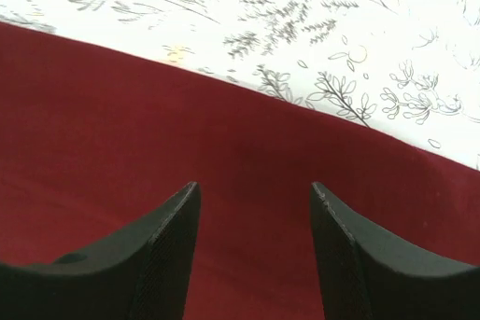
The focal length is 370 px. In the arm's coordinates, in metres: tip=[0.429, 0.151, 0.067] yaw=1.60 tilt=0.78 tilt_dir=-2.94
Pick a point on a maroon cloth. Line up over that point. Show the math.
Maroon cloth: at (79, 134)
Where the gripper would land: (271, 170)
Error right in the image ≈ -0.112 m
Error up in the image ≈ 0.018 m
Image right, in the arm's axes = (cos(yaw), sin(yaw)) = (cos(1.60), sin(1.60)) = (-0.029, 1.000)
Image up, in the arm's axes = (-sin(yaw), cos(yaw)) = (-1.000, -0.029)
Move = error right * image right + error up * image up = -0.112 * (-0.029, 1.000) + 0.018 * (-1.000, -0.029) = (-0.015, -0.113) m
Target = tip + move = (0.429, 0.151) + (-0.015, -0.113) = (0.414, 0.038) m
Length of the move = sqrt((-0.015)^2 + (-0.113)^2) = 0.114 m
Already lined up (within 0.02 m)? 0.114 >= 0.02, so no
